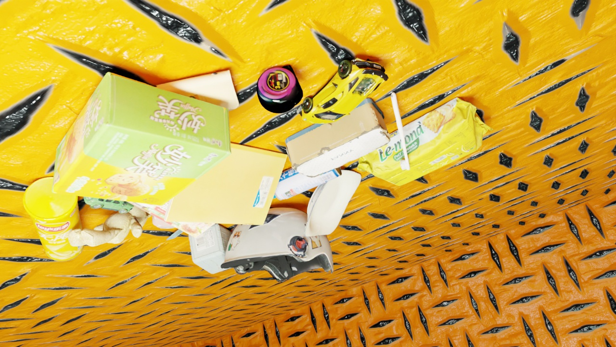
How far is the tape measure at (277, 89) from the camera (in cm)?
57.9
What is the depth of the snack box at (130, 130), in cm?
57.9
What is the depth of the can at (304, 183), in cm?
86.5
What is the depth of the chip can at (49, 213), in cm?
74.0
